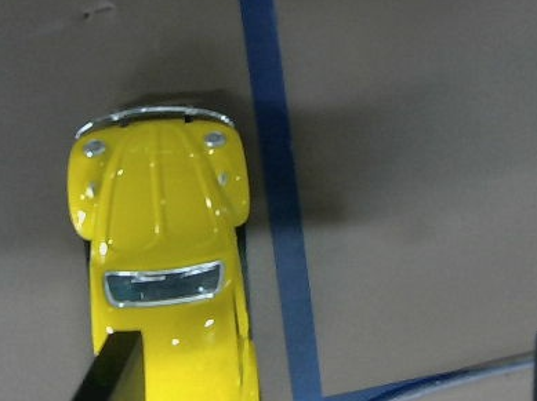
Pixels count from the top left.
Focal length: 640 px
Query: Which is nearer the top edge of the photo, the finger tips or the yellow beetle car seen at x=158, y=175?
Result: the yellow beetle car seen at x=158, y=175
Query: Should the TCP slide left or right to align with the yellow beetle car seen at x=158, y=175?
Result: left
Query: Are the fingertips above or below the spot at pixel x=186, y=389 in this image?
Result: above
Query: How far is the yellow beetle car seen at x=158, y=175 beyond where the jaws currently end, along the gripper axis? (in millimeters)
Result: 9 mm
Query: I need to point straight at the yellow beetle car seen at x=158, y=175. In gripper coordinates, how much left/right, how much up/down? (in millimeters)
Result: 45 mm left, then 41 mm up
